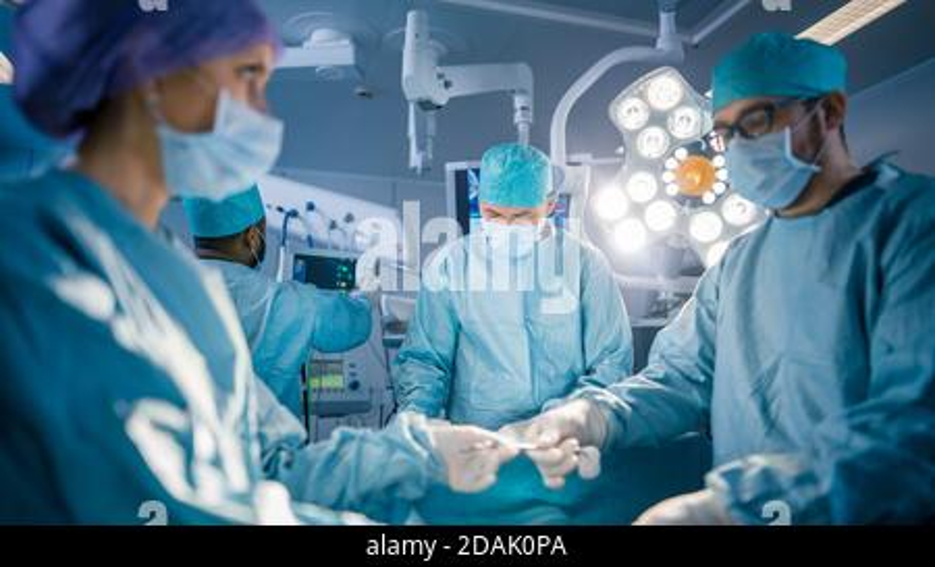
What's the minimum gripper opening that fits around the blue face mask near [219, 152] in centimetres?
15.2 centimeters
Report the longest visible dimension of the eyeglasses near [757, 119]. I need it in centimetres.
16.8 centimeters
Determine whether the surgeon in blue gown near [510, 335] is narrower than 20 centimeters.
nope
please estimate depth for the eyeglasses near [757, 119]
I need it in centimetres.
104.4 centimeters
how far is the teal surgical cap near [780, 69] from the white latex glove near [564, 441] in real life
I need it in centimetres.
65.3 centimeters
